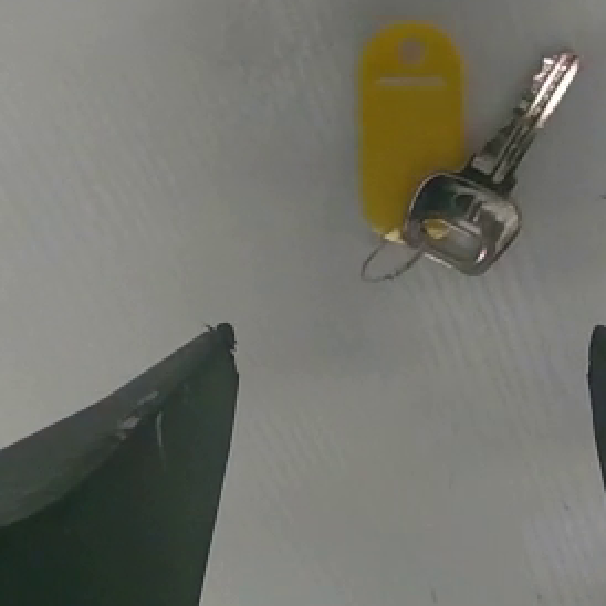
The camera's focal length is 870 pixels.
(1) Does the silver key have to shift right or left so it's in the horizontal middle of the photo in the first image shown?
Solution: Left.
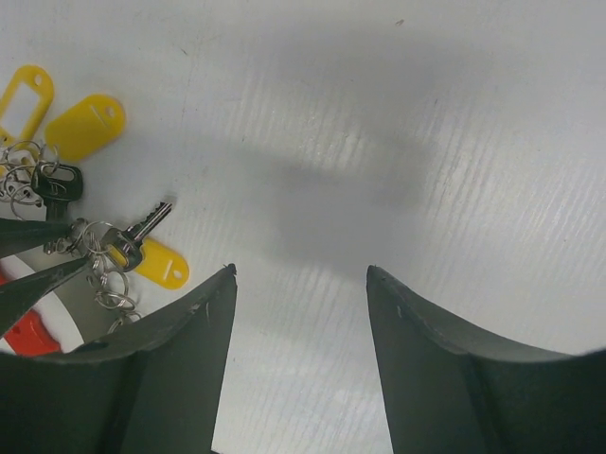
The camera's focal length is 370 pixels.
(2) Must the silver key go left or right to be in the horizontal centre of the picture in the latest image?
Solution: Right.
